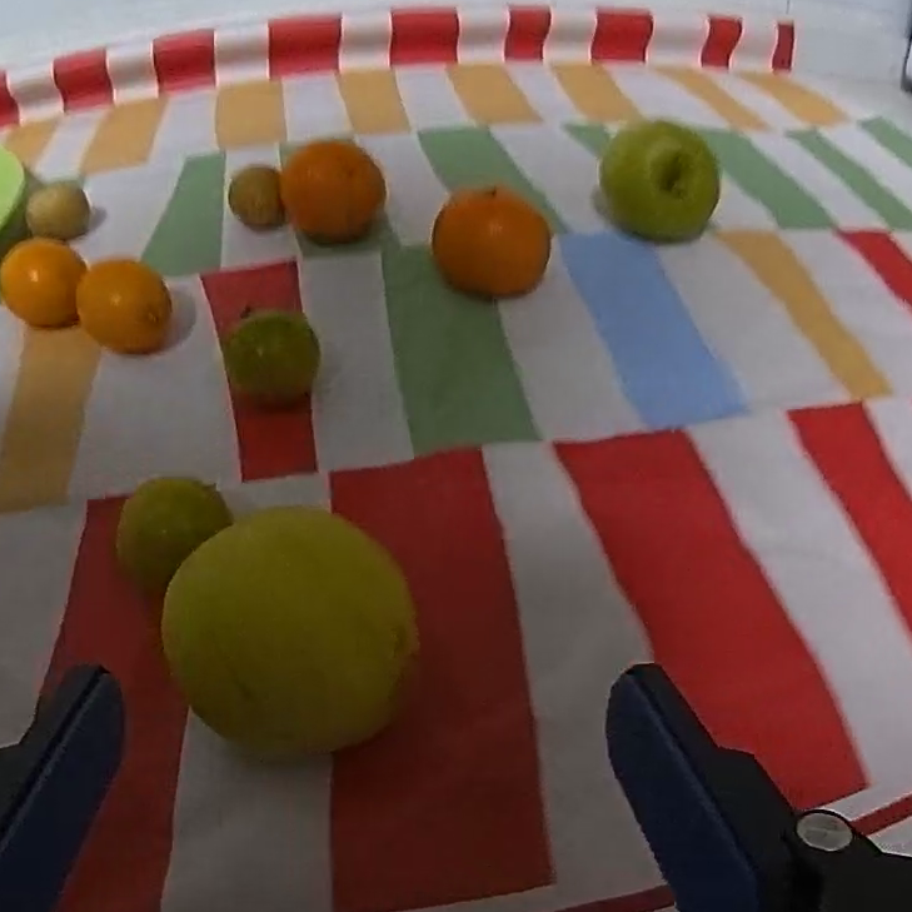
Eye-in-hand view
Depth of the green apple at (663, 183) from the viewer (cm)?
26.7 cm
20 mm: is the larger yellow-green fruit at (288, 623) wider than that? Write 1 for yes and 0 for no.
1
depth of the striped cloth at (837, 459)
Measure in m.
0.204 m
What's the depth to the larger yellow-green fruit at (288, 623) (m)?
0.132 m
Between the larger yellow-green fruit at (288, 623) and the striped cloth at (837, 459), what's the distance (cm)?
17.6 cm
